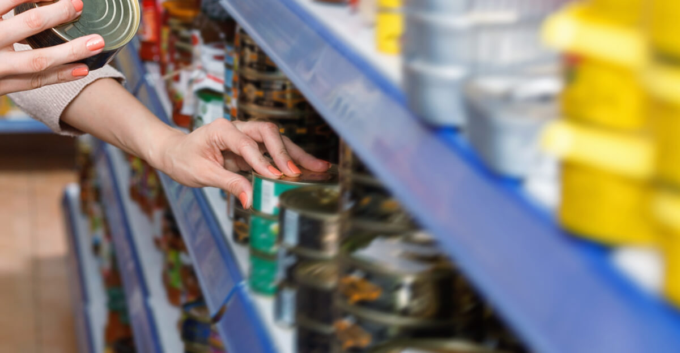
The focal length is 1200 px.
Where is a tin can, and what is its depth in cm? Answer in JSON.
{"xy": [398, 276], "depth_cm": 91.9}
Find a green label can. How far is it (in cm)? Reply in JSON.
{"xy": [264, 233], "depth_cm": 124.6}
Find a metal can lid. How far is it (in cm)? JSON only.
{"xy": [306, 177], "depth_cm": 118.7}
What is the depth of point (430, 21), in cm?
77.8
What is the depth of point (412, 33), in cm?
80.0
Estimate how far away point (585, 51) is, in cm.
68.3
